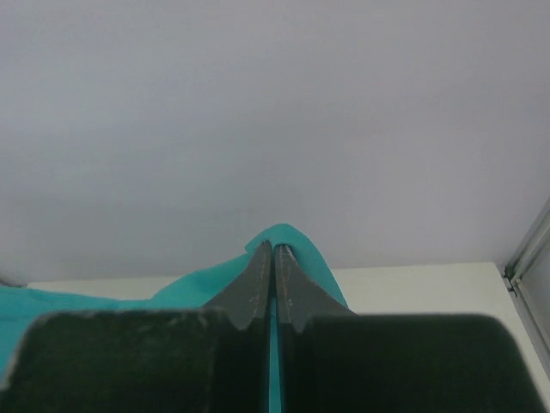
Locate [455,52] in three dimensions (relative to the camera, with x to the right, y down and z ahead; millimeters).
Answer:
(213, -188, 393)

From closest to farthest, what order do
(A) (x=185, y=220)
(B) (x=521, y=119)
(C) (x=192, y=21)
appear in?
(C) (x=192, y=21) < (B) (x=521, y=119) < (A) (x=185, y=220)

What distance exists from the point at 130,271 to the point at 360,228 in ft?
1.78

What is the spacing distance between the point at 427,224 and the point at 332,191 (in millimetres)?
200

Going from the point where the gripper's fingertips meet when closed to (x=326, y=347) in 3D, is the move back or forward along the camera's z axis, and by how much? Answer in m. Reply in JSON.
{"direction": "back", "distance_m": 0.118}

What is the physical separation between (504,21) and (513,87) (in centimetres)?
8.7

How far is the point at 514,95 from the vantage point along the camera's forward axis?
16.77 inches

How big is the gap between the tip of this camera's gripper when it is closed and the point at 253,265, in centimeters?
3.6

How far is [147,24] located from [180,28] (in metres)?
0.04

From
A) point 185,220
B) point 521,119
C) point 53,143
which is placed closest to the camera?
point 521,119

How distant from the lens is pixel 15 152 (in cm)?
53.9

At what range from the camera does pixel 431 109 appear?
0.45 meters

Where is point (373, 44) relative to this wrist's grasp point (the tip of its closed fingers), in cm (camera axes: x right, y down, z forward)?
(11.6, -21.4, 24.3)

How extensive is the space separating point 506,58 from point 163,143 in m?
0.47

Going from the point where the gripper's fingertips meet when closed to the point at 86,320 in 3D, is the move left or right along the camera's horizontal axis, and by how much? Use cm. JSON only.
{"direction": "left", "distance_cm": 1.8}

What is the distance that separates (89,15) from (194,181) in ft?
0.87

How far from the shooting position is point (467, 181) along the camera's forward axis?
0.54m

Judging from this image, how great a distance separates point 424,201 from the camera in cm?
57.4

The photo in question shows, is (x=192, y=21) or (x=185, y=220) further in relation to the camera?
(x=185, y=220)

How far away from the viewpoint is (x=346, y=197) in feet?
1.89

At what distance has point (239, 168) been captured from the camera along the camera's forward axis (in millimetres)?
540

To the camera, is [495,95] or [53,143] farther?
[53,143]

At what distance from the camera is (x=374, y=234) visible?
2.121 feet

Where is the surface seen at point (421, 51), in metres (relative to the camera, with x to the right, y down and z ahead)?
(0.173, -0.190, 0.394)

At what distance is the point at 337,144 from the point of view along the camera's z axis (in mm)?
496

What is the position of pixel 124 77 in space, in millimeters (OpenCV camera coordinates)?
(-200, -176, 439)
